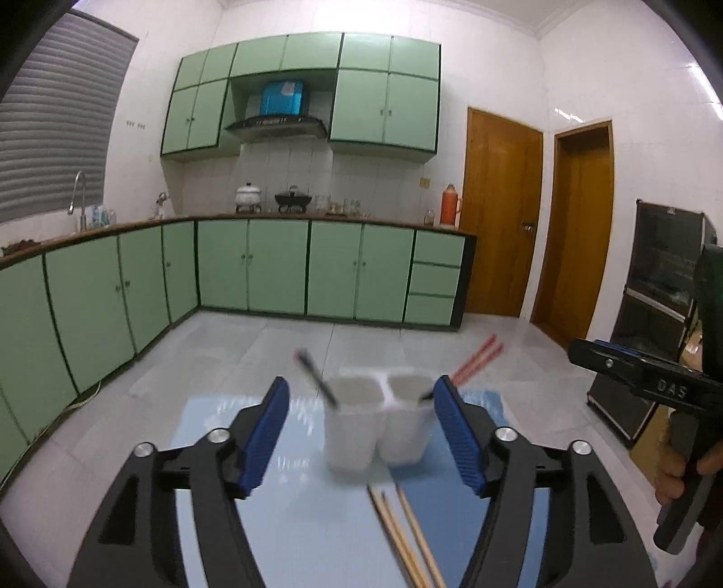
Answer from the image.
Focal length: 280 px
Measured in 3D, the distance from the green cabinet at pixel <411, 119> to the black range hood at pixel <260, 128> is 45.1 inches.
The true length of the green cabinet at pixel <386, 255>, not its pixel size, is 26.9 inches.
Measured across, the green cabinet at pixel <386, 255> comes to 13.6 inches.
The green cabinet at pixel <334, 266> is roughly 13.8 inches across.
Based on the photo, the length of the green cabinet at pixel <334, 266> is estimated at 27.3 inches.
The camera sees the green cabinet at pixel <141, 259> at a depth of 48.1 inches.
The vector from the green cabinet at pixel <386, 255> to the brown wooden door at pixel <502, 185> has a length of 57.3 inches.
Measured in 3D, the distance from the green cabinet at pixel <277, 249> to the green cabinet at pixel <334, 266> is 16.8 inches.
